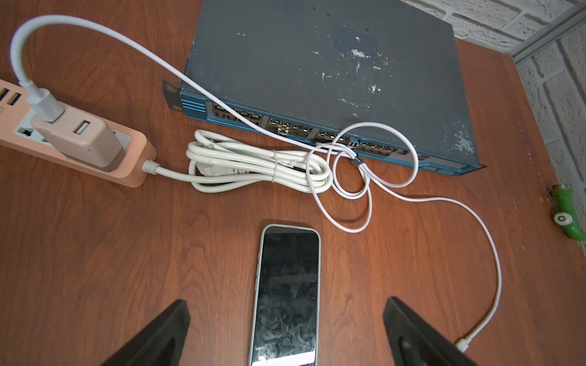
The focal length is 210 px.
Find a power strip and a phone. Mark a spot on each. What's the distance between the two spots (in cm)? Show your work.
Power strip: at (141, 148), depth ≈ 20.2 cm
Phone: at (283, 339), depth ≈ 21.5 cm
Difference across the image ≈ 23.2 cm
Depth difference = 21.5 - 20.2 = 1.3 cm
Total distance = √(difference across the image² + depth difference²) = √(23.2² + 1.3²) = 23.2 cm
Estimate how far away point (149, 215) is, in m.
0.217
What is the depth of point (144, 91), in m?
0.248
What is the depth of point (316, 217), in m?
0.269
